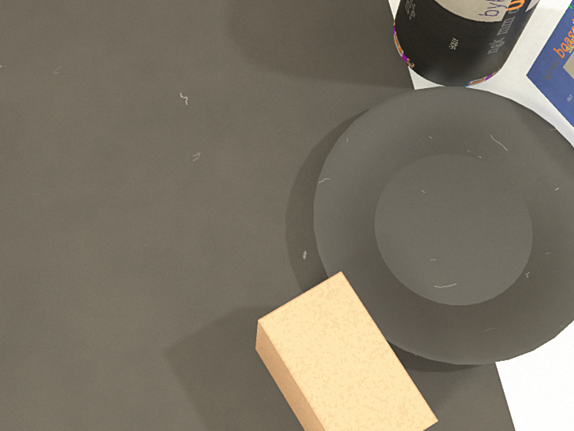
The camera sees the plate at <460, 224> at a depth of 463 millimetres.
The actual distance between the box at <340, 373> and the spot at pixel <455, 53> is close to 172 millimetres.
The distance between the lens and the box at <340, 373> is 378 millimetres.
The picture puts the spot at pixel <417, 182> at a depth of 469 millimetres.
Relative to the camera, the spot at pixel <369, 253> sits at a depth of 452 millimetres.
Seen from the camera, the spot at pixel <545, 311> lies at a depth of 440 millimetres.
In the real scene, the spot at pixel <369, 253> and the plate at <460, 224> are separated by 49 millimetres, point to point.
The spot at pixel <455, 53> has a depth from the camera of 454 millimetres.
